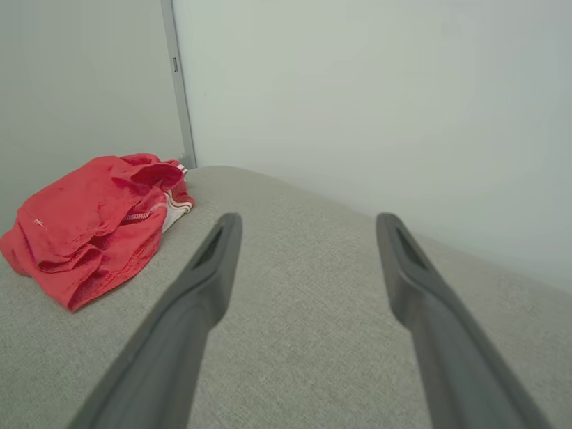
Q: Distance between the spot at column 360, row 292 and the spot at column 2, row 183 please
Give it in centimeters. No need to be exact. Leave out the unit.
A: 81
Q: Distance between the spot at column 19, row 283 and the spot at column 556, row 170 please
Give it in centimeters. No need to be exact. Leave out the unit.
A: 67
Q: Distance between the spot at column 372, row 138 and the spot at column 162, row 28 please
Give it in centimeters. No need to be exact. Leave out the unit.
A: 63
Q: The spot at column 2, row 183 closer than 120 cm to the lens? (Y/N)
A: Y
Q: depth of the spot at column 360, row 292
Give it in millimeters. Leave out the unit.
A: 339
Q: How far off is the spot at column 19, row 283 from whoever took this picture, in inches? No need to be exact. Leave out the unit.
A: 15
